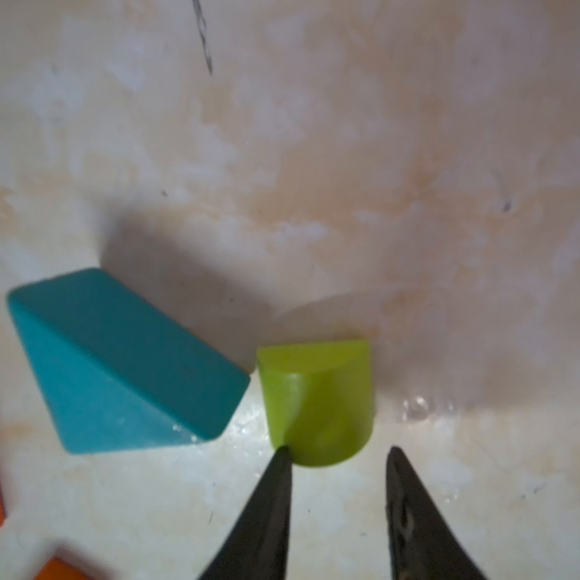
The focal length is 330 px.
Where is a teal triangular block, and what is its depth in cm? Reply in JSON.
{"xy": [137, 387], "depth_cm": 8.2}
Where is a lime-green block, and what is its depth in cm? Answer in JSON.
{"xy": [318, 393], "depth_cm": 8.9}
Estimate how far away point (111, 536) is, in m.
0.126
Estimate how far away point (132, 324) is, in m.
0.093
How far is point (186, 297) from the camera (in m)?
0.104
